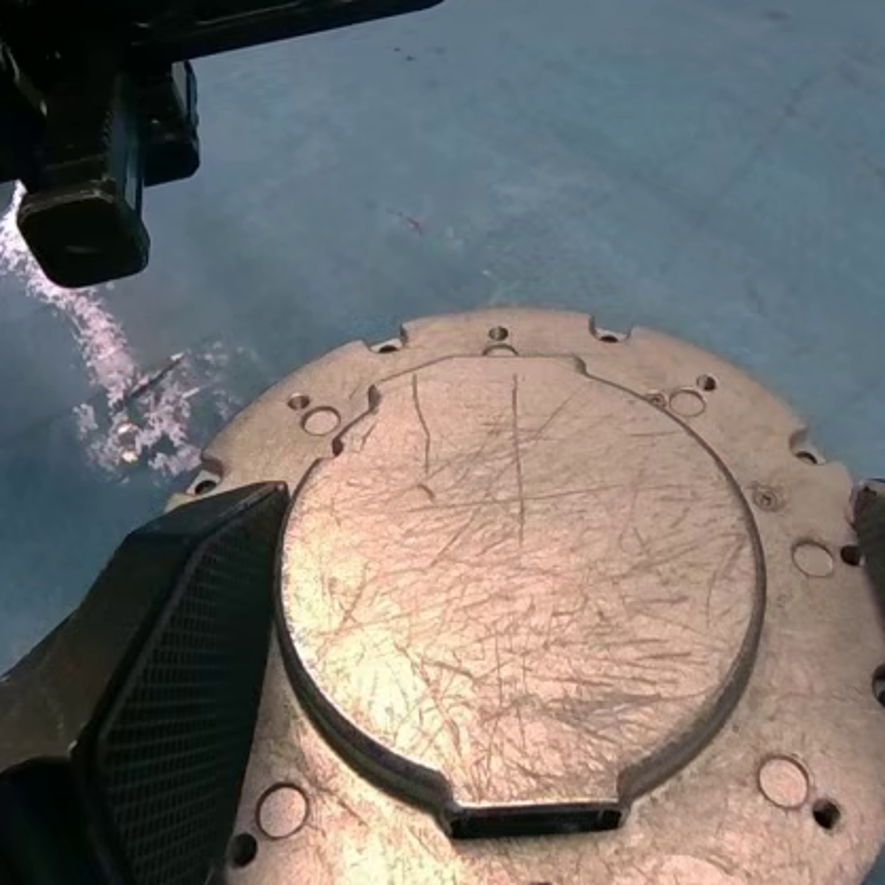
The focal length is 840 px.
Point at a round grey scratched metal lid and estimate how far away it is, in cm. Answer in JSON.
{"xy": [579, 653], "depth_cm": 8.4}
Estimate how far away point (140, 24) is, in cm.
11.5
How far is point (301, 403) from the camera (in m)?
0.117
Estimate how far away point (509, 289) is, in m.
0.195
